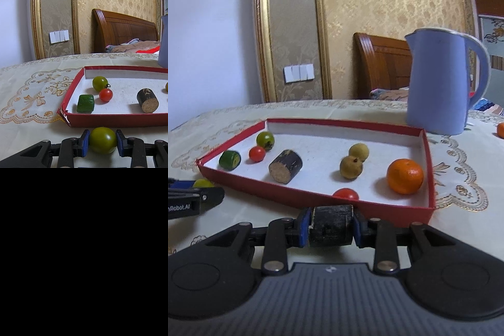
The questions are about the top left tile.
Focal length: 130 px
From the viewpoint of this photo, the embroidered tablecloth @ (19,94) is 11.3 inches away.
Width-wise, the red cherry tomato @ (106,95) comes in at 1.1 inches.
